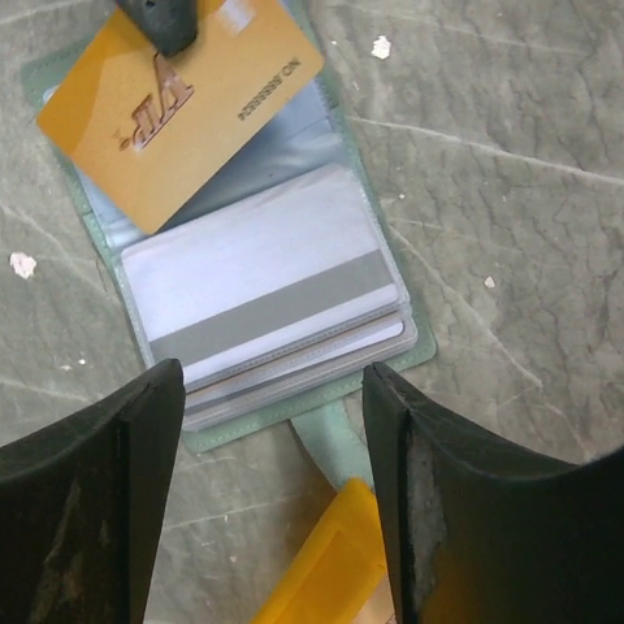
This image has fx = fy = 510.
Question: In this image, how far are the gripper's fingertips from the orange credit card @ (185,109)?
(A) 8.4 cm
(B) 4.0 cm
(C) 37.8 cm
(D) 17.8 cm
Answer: A

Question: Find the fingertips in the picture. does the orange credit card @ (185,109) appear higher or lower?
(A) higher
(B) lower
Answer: A

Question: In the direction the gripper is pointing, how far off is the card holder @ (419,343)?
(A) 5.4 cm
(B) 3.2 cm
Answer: B

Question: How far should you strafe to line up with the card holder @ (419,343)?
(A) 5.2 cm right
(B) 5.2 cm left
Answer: A

